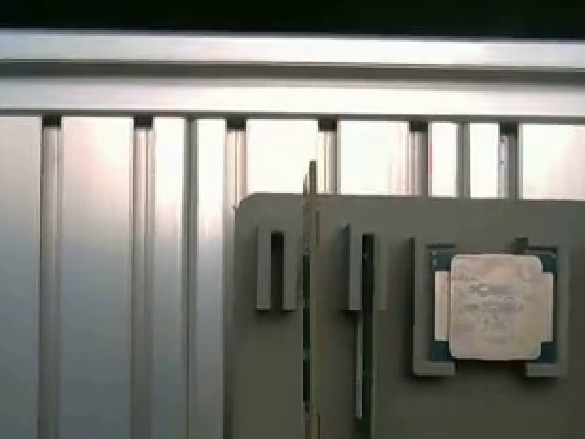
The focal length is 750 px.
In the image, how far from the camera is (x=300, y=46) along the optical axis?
0.336 metres

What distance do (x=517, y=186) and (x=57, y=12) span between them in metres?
0.986

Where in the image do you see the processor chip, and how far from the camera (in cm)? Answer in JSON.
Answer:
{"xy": [496, 305], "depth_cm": 30.4}

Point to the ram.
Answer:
(309, 354)

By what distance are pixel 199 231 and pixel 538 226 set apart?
0.477ft

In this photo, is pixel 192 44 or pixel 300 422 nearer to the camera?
pixel 300 422

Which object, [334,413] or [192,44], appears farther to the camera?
[192,44]

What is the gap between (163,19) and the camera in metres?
1.154

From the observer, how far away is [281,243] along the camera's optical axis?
0.307 m

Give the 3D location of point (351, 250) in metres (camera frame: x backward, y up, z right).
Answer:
(-0.296, -0.013, 0.023)

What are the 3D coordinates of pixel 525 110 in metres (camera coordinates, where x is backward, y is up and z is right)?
(-0.339, 0.047, 0.102)

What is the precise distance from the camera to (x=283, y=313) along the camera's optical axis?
0.312 m

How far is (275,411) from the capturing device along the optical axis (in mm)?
308

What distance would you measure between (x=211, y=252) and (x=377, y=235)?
0.075 m

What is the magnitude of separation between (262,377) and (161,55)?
0.145 m

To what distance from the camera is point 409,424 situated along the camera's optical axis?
309 mm

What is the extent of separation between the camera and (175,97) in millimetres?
330

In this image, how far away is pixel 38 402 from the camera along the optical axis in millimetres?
310
